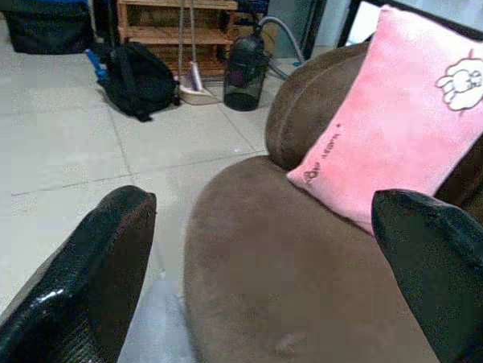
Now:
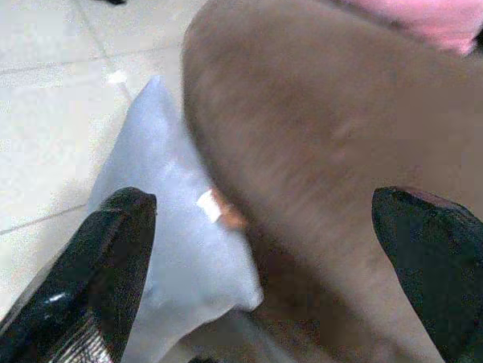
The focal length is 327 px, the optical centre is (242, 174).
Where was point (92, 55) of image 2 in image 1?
[119, 171]
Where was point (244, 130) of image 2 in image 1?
[218, 333]
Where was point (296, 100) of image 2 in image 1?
[257, 310]
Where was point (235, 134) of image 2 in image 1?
[212, 334]
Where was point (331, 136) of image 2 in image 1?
[276, 348]
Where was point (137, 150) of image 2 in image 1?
[142, 344]
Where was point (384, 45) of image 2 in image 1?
[332, 249]
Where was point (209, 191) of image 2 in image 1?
out of view
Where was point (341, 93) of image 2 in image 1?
[289, 306]
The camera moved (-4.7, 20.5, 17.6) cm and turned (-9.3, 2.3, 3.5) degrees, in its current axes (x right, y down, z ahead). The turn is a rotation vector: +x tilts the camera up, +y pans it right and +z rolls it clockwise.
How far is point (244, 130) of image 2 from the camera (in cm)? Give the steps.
Same point in image 1: (218, 333)
Lens distortion: small
Without the rotation = (218, 333) rotated by (9.3, -2.3, -3.5) degrees = (214, 274)
Shift in y = 274 - 130 = 144 px
Pixels from centre = 274 - 174 = 100 px
Depth = (focal length * move down - pixels from centre * move ahead) / shift = (327 * 20.5 - 100 * 17.6) / 144 = (6703.5 - 1760) / 144 = 4943.5 / 144 = 34.3 cm
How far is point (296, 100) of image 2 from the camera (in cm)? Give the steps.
Same point in image 1: (257, 310)
Lens distortion: small
Without the rotation = (257, 310) rotated by (9.3, -2.3, -3.5) degrees = (250, 250)
Shift in y = 250 - 100 = 150 px
Pixels from centre = 250 - 174 = 76 px
Depth = (focal length * move down - pixels from centre * move ahead) / shift = (327 * 20.5 - 76 * 17.6) / 150 = (6703.5 - 1337.6) / 150 = 5365.9 / 150 = 35.8 cm
